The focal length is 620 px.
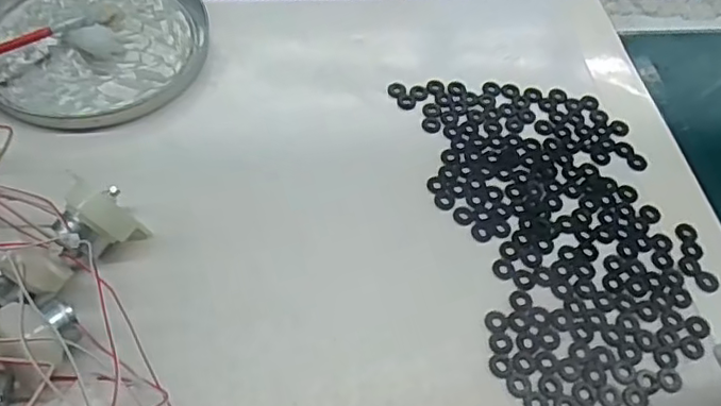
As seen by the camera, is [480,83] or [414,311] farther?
[480,83]

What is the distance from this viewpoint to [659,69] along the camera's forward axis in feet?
1.266

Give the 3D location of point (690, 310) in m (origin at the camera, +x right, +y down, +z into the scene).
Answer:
(0.156, 0.051, 0.293)

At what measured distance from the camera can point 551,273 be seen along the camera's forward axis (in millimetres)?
299

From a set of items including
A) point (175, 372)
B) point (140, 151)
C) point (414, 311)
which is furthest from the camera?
point (140, 151)

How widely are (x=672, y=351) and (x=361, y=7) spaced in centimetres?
27.2

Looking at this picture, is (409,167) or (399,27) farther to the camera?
(399,27)

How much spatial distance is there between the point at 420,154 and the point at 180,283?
0.141 m

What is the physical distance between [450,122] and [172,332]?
0.607 ft

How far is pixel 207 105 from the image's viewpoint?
34.2cm

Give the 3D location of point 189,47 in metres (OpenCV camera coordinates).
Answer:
(-0.101, -0.092, 0.365)

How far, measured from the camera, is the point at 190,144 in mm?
327

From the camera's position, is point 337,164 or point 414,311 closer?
point 414,311

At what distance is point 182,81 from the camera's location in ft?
1.152

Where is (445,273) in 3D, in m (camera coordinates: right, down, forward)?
(0.040, 0.034, 0.294)

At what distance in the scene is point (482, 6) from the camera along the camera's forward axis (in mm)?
412

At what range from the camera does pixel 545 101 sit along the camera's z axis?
363 mm

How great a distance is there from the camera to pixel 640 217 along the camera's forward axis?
1.051 ft

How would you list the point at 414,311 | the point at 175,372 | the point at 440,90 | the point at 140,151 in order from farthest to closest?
the point at 440,90
the point at 140,151
the point at 414,311
the point at 175,372

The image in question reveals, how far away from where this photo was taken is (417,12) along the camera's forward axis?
0.408 metres

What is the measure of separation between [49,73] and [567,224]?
293 millimetres

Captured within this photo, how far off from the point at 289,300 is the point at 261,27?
0.182 metres

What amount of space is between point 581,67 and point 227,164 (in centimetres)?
22.3
